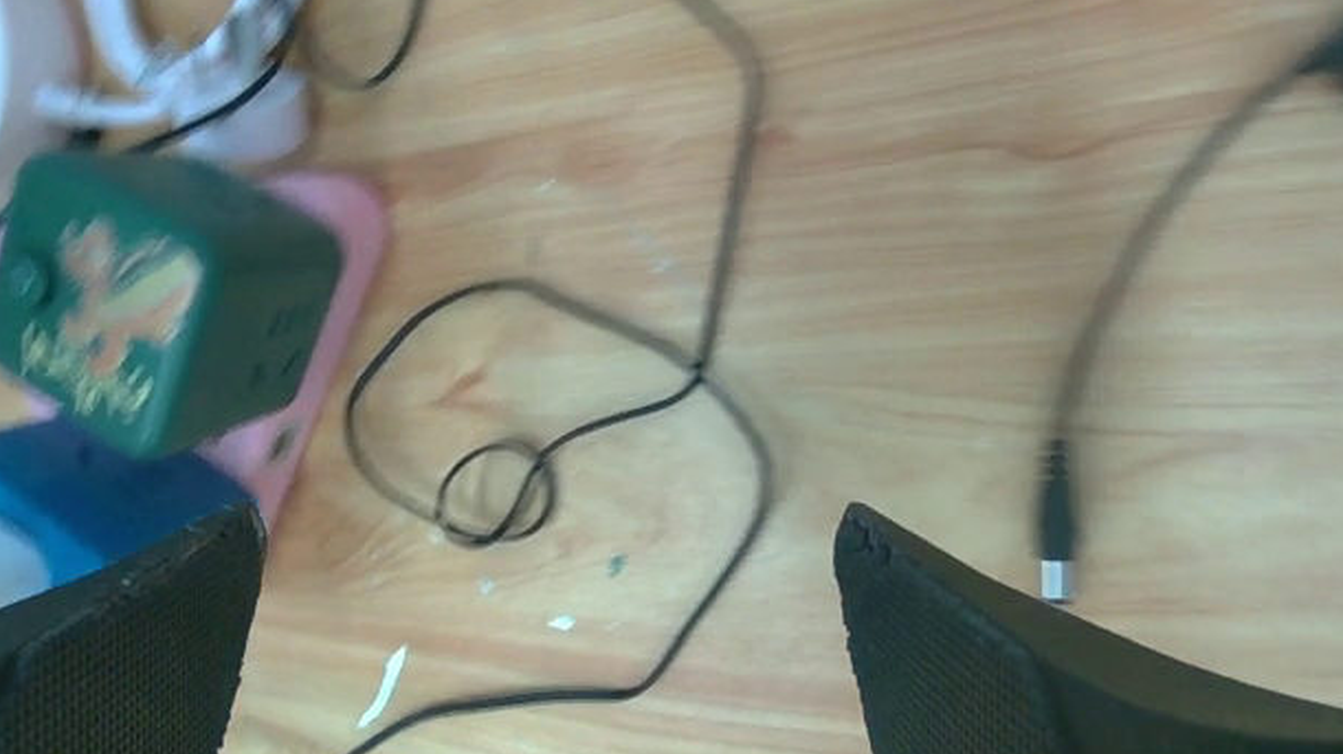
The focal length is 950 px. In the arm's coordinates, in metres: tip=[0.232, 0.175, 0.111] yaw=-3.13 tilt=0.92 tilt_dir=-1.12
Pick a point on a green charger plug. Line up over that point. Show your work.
Green charger plug: at (163, 278)
Going straight down, the gripper lands at: (750, 462)
Error right in the image ≈ -0.096 m
Error up in the image ≈ 0.042 m
Image right, in the arm's axes = (cos(yaw), sin(yaw)) = (cos(-3.13), sin(-3.13)) = (-1.000, -0.012)
Image up, in the arm's axes = (-sin(yaw), cos(yaw)) = (0.012, -1.000)
Move = error right × image right + error up × image up = -0.096 × (-1.000, -0.012) + 0.042 × (0.012, -1.000) = (0.097, -0.041) m
Target = tip + move = (0.232, 0.175) + (0.097, -0.041) = (0.329, 0.134) m
Length of the move = √(0.097² + (-0.041)²) = 0.105 m
Lined up before moving (within 0.02 m)? 0.105 ≥ 0.02, so no
